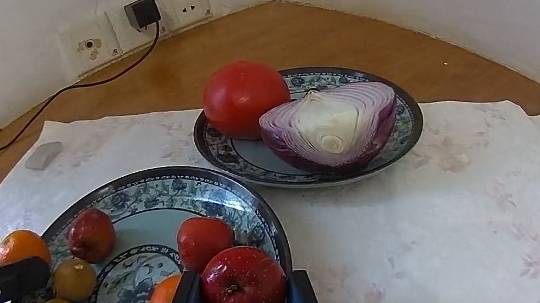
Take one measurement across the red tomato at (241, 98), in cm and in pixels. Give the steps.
True size ≈ 5.9 cm
Edges: (218, 129), (267, 66)
Apparent size = √((267 − 218)² + (129 − 66)²) = 80 px
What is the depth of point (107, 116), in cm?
36.0
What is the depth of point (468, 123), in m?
0.222
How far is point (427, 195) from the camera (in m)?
0.186
